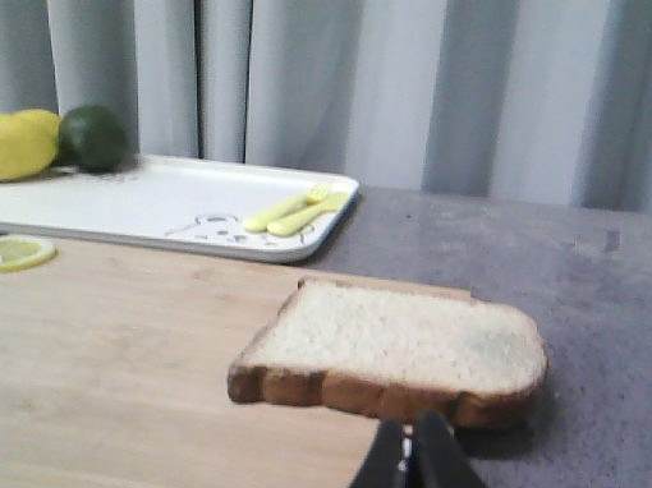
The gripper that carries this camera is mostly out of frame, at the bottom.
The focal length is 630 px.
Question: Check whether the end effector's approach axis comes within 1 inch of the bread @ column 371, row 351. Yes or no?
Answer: No.

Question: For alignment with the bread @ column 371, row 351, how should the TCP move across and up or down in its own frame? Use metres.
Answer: Left by 0.020 metres, then down by 0.058 metres.

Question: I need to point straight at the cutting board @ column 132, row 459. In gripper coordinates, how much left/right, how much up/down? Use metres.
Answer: Left by 0.106 metres, then down by 0.071 metres.

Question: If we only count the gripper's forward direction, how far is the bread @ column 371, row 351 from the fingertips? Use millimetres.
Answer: 167 millimetres.

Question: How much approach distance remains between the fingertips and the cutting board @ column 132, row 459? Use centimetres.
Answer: 10.1 centimetres.

